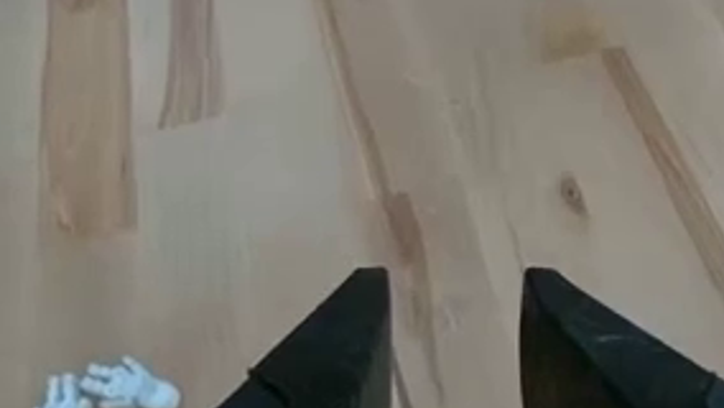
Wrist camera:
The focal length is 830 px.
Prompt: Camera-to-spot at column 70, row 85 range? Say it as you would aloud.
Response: Thirty-nine centimetres

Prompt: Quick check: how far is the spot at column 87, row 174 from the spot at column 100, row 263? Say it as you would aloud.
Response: Five centimetres

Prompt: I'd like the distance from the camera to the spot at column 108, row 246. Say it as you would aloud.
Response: Thirty-four centimetres

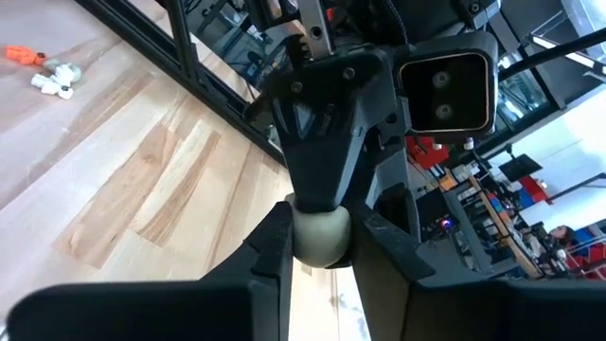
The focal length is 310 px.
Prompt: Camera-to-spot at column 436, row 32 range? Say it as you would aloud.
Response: Twenty centimetres

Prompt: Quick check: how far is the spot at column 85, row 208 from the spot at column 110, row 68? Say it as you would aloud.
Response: Twenty-two centimetres

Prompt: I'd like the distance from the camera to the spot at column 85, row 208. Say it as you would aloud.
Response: Twenty-nine centimetres

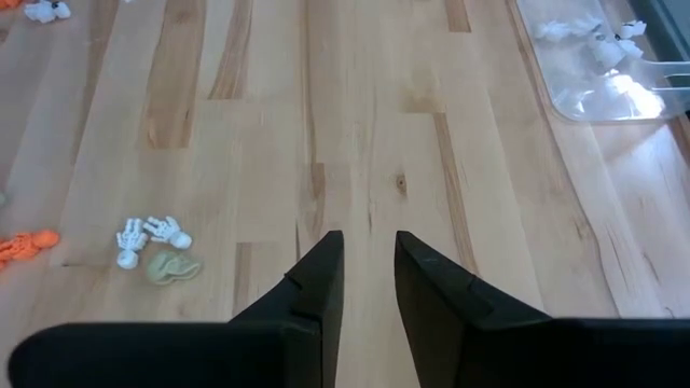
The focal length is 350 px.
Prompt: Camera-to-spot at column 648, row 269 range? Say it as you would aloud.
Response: Twenty-six centimetres

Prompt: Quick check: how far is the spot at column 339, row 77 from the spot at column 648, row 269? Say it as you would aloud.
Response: Twenty-nine centimetres

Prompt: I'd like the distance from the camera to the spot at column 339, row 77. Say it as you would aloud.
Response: Thirty-two centimetres

